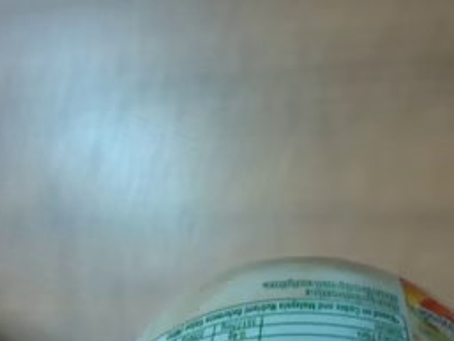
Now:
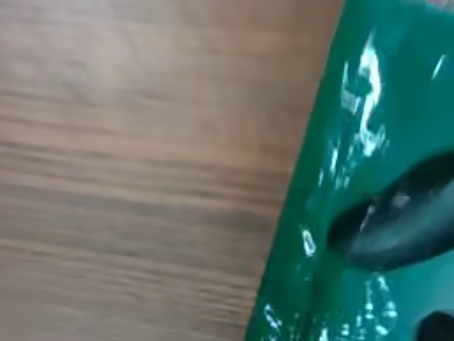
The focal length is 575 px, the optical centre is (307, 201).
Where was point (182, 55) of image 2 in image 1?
[163, 269]
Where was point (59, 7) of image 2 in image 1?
[100, 251]
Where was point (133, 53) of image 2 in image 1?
[138, 270]
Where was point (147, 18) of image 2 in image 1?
[144, 252]
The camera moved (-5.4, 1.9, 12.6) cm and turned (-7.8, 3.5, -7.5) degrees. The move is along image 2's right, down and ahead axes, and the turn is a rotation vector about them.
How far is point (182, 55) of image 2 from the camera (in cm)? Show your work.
In image 1: (163, 269)
Lens distortion: small
With the camera's turn undone = (163, 269) rotated by (7.8, -3.5, 7.5) degrees = (123, 169)
Disparity in y = 169 - 55 = 114 px
Pixels from centre = 169 - 201 = -32 px
Depth = (focal length × move down - pixels from centre × move ahead) / disparity = (575 × 1.9 - (-32) × 12.6) / 114 = (1092.5 - (-403.2)) / 114 = 1495.7 / 114 = 13.1 cm
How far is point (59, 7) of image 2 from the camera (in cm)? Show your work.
In image 1: (100, 251)
Lens distortion: small
With the camera's turn undone = (100, 251) rotated by (7.8, -3.5, 7.5) degrees = (60, 143)
Disparity in y = 143 - 7 = 136 px
Pixels from centre = 143 - 201 = -58 px
Depth = (focal length × move down - pixels from centre × move ahead) / disparity = (575 × 1.9 - (-58) × 12.6) / 136 = (1092.5 - (-730.8)) / 136 = 1823.3 / 136 = 13.4 cm
